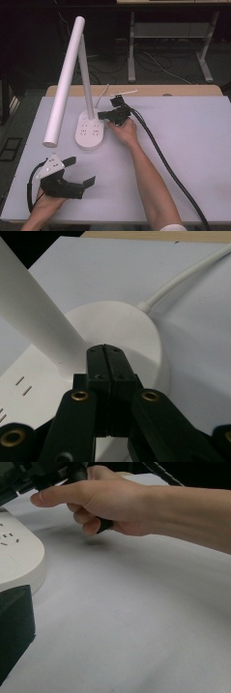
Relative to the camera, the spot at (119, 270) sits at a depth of 224 mm.
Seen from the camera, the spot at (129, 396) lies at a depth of 75 mm.
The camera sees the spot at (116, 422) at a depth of 78 mm.
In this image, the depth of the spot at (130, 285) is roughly 205 mm.
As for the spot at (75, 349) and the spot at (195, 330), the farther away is the spot at (195, 330).
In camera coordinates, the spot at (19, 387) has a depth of 140 mm.
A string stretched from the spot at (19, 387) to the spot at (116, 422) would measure 92 mm.
